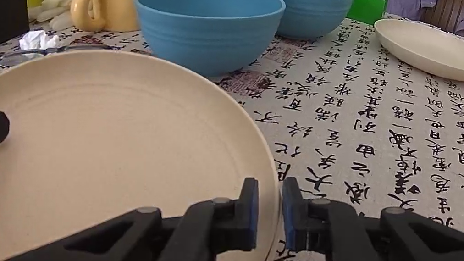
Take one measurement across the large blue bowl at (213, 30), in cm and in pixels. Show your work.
True span ≈ 12.3 cm
Edge pixels: (140, 23), (274, 35)
Span in pixels = √((274 − 140)² + (35 − 23)²) = 135 px
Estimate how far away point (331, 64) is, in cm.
39.6
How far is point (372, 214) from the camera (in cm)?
20.1
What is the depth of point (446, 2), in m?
1.061
